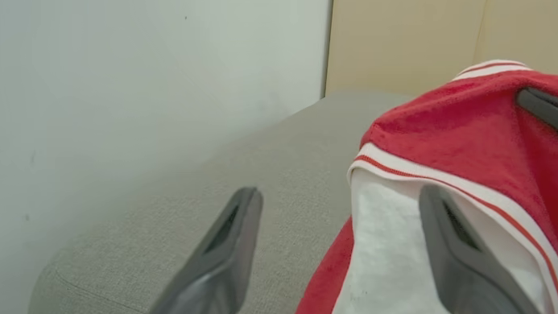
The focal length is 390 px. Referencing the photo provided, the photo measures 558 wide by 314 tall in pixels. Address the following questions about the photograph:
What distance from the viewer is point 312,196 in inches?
20.57

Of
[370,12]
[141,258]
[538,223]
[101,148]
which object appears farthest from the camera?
[370,12]

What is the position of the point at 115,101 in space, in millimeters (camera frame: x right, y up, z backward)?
(-298, 103, -769)

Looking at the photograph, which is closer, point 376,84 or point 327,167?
point 327,167

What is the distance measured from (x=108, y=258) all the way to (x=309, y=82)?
3.967 feet

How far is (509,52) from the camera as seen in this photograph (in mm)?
1295

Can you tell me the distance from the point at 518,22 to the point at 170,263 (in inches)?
53.91

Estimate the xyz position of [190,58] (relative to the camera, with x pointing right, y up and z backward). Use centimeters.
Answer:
(-19.6, 22.2, -92.2)

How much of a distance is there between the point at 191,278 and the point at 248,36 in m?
1.091

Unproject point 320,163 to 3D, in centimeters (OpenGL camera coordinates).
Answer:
(6.5, -0.9, -61.1)

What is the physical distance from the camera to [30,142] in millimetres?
646

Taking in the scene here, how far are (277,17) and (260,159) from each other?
2.419 feet

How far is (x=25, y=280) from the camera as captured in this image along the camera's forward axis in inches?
26.87

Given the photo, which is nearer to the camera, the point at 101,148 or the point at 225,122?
the point at 101,148

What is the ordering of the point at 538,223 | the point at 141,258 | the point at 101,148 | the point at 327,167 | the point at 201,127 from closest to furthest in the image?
the point at 538,223 < the point at 141,258 < the point at 327,167 < the point at 101,148 < the point at 201,127

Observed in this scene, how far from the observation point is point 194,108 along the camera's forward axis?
0.970m

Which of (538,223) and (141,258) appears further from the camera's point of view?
(141,258)

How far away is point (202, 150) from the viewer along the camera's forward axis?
1.033 m

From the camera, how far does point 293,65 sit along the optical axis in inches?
55.05

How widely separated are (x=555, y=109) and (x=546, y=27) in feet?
4.441

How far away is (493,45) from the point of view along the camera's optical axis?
1.310m

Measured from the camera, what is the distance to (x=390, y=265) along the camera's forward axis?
185mm

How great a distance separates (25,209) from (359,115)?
622 millimetres
